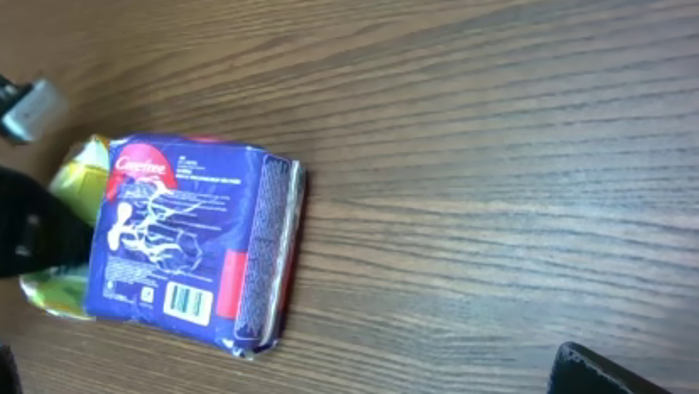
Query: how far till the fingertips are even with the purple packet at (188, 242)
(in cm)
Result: 20.9
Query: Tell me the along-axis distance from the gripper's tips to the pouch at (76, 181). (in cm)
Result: 28.4
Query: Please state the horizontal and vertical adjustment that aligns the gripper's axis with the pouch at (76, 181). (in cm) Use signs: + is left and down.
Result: (+14.9, +10.0)
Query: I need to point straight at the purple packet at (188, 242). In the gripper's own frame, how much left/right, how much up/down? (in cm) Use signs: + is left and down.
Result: (+5.6, +10.4)
